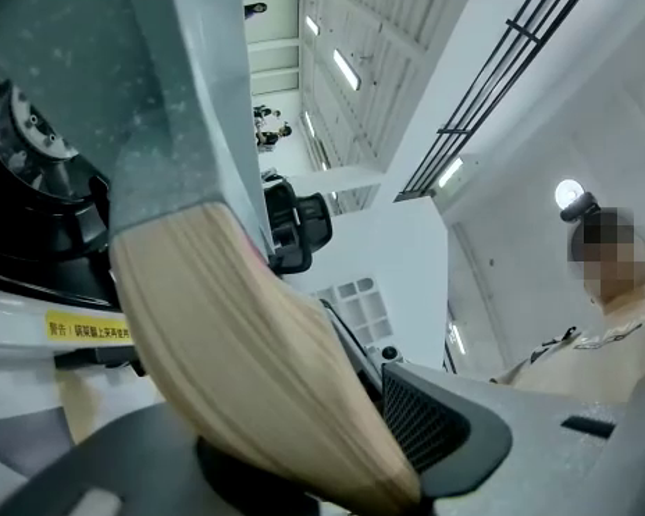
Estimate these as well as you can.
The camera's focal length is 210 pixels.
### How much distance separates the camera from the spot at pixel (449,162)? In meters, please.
~2.861 m

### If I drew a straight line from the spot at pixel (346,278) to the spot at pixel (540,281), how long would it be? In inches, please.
~171.6 in

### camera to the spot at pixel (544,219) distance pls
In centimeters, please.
~280.3 cm

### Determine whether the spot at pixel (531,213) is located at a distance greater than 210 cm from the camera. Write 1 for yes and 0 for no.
1

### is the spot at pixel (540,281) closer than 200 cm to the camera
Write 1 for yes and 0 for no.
0

